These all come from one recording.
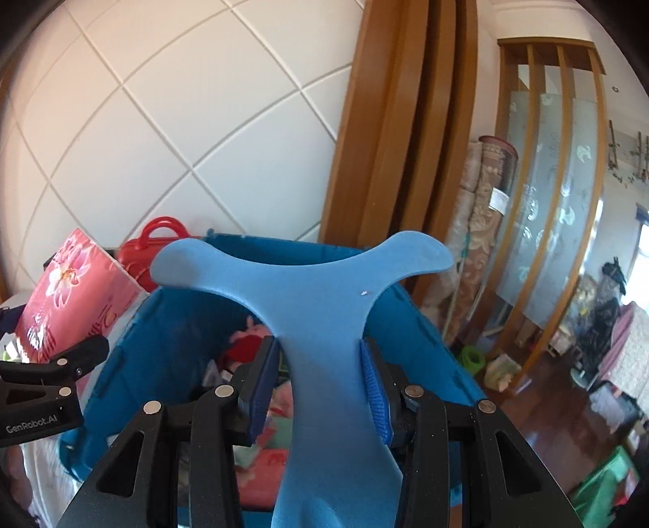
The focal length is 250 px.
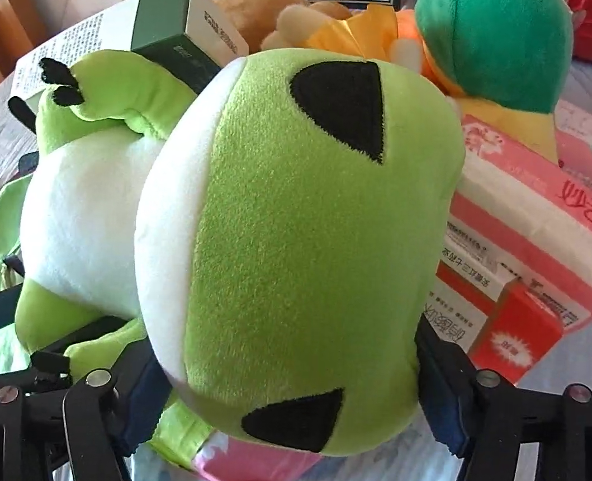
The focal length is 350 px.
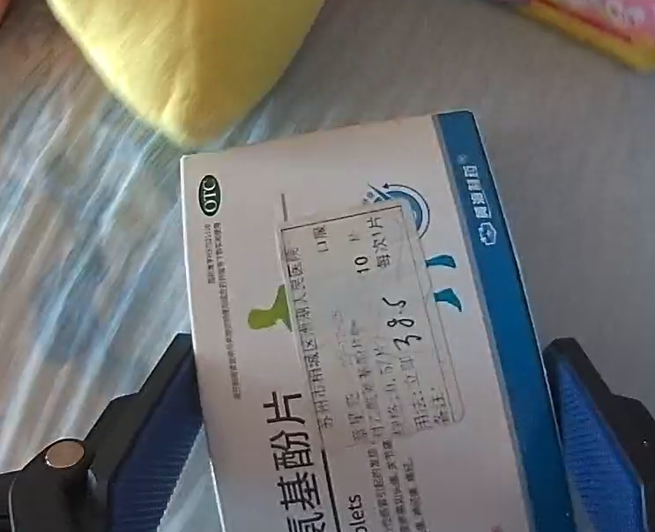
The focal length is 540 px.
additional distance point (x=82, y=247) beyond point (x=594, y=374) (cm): 4.2
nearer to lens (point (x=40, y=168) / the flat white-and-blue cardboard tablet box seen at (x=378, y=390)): flat white-and-blue cardboard tablet box seen at (x=378, y=390)
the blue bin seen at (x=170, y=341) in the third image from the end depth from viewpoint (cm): 29.8
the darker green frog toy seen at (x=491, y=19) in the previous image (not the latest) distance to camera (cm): 11.7
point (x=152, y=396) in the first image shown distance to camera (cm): 22.6
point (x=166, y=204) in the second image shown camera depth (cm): 7.7
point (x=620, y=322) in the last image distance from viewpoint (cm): 11.4
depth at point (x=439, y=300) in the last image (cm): 10.4
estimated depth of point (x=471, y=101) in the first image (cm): 61.7
